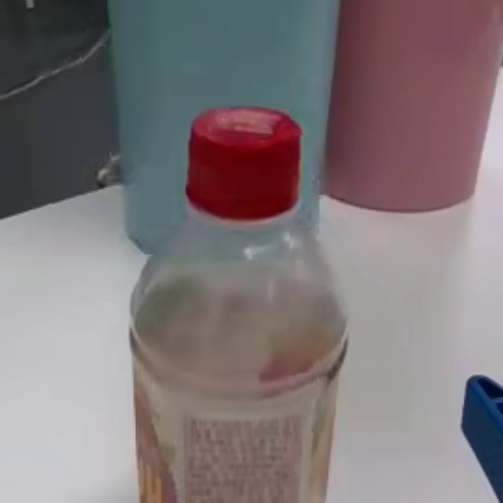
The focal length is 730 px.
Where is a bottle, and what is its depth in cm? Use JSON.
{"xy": [236, 418], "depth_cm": 20.5}
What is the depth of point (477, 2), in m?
0.50
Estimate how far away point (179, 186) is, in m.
0.49
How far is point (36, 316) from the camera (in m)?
0.46
